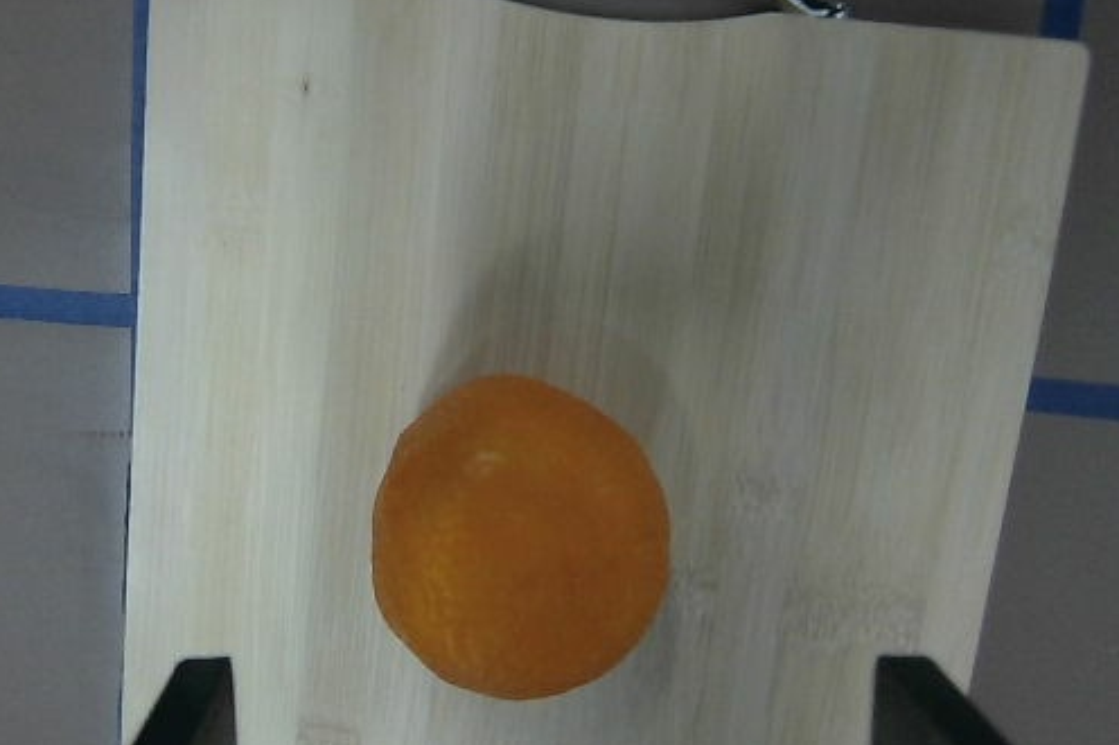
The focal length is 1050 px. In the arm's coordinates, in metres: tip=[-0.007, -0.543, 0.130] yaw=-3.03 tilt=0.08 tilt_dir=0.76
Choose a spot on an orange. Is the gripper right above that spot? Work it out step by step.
Orange: at (520, 511)
Going straight down, the gripper lands at: (542, 531)
Offset right in the image ≈ -0.005 m
Offset up in the image ≈ 0.005 m
Image right, in the arm's axes = (cos(yaw), sin(yaw)) = (cos(-3.03), sin(-3.03)) = (-0.994, -0.111)
Image up, in the arm's axes = (-sin(yaw), cos(yaw)) = (0.111, -0.994)
Move = offset right × image right + offset up × image up = -0.005 × (-0.994, -0.111) + 0.005 × (0.111, -0.994) = (0.006, -0.004) m
Goal = tip + move = (-0.007, -0.543) + (0.006, -0.004) = (-0.001, -0.547) m
Distance to move = √(0.006² + (-0.004)²) = 0.007 m
Lined up (within 0.02 m)? 0.007 < 0.02, so yes
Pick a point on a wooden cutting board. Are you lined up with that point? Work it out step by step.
Wooden cutting board: at (765, 233)
Going straight down, the gripper lands at: (542, 531)
Offset right in the image ≈ 0.060 m
Offset up in the image ≈ 0.058 m
Image right, in the arm's axes = (cos(yaw), sin(yaw)) = (cos(-3.03), sin(-3.03)) = (-0.994, -0.111)
Image up, in the arm's axes = (-sin(yaw), cos(yaw)) = (0.111, -0.994)
Move = offset right × image right + offset up × image up = 0.060 × (-0.994, -0.111) + 0.058 × (0.111, -0.994) = (-0.053, -0.064) m
Goal = tip + move = (-0.007, -0.543) + (-0.053, -0.064) = (-0.060, -0.607) m
Distance to move = √((-0.053)² + (-0.064)²) = 0.083 m
Lined up (within 0.02 m)? 0.083 ≥ 0.02, so no
